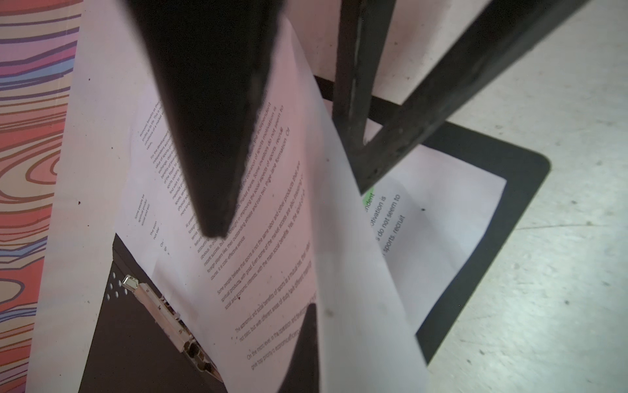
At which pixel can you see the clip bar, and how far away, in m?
(159, 313), 0.178 m

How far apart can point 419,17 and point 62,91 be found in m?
0.506

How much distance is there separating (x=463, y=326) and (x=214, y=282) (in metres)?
0.176

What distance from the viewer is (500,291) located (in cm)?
10.5

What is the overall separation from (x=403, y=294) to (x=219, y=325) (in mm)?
150

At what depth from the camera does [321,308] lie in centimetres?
8.6

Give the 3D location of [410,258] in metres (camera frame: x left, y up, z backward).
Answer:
(-0.052, -0.034, -0.121)

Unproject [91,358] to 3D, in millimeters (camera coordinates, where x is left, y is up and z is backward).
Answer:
(299, -205, -293)

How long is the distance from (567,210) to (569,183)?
0.011 meters

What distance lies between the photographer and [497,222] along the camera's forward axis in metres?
0.105

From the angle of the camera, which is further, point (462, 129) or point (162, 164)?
point (162, 164)

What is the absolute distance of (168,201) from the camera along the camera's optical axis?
21.2 cm

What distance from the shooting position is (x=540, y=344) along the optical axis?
0.099 metres

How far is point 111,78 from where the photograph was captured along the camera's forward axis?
268 mm

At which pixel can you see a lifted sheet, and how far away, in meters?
(271,221), 0.159 meters

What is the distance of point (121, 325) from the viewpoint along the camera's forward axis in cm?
25.8

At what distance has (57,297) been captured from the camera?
344 millimetres

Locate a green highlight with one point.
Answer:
(369, 196)

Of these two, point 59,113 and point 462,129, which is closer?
point 462,129

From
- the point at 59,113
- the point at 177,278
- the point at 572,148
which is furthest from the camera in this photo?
the point at 59,113
